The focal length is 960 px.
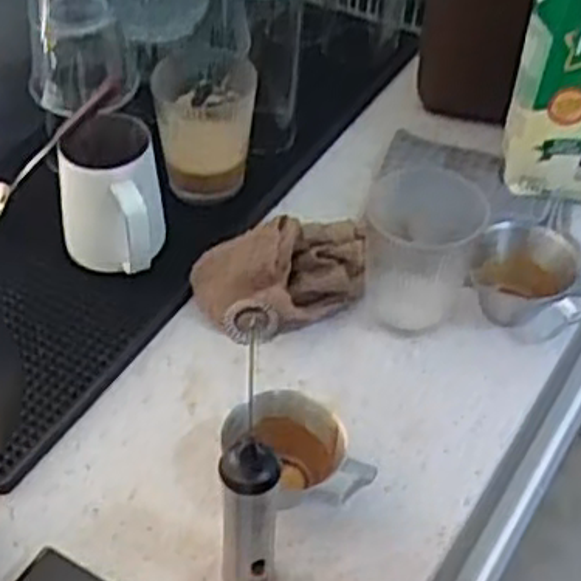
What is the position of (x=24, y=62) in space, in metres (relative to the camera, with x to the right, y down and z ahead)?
(-0.216, -0.183, 0.789)

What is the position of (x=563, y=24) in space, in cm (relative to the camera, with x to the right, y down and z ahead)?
(17.8, -17.3, 69.0)

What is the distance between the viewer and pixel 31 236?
708 mm

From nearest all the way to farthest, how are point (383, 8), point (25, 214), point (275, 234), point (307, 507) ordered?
point (307, 507) < point (275, 234) < point (25, 214) < point (383, 8)

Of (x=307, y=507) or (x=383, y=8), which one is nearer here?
(x=307, y=507)

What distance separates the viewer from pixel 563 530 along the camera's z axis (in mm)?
1392

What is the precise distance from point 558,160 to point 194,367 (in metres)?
0.31

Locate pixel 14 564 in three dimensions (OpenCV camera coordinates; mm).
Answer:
(-161, 160, 536)

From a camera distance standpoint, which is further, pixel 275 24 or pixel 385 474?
pixel 275 24

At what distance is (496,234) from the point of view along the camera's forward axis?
0.69m

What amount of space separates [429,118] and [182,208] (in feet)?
0.74

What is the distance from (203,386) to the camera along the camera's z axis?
638 mm

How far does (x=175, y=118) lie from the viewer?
2.285 ft

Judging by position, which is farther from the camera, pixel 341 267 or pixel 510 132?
pixel 510 132

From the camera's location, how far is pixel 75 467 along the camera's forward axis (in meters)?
0.59

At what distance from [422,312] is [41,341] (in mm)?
264

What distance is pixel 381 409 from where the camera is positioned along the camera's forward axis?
627mm

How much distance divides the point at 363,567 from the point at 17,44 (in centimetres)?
49.7

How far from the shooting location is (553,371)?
26.15 inches

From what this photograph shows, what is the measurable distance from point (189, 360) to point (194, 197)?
0.15m

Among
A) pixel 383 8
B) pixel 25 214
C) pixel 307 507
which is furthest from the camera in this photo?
pixel 383 8

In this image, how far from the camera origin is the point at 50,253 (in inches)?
27.68

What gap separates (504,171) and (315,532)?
13.31 inches
